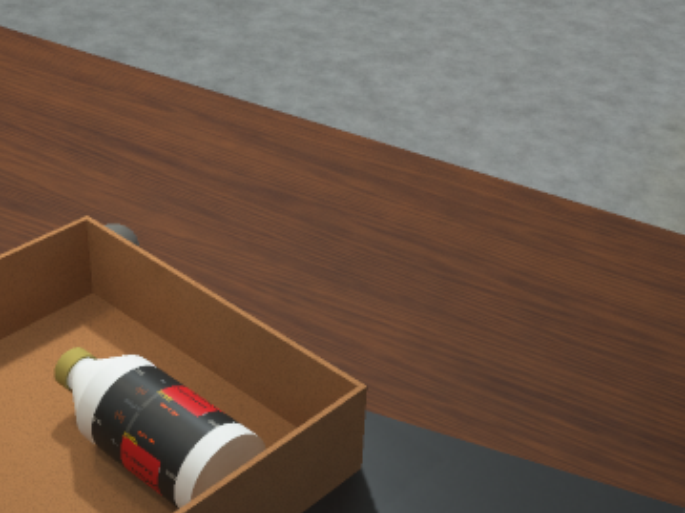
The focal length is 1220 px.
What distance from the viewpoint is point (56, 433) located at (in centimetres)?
88.0

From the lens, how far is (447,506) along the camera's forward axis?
838 mm

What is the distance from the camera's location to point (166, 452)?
2.587 feet

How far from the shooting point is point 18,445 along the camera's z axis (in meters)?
0.869

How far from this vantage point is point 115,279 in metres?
0.989

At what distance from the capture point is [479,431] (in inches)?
35.58
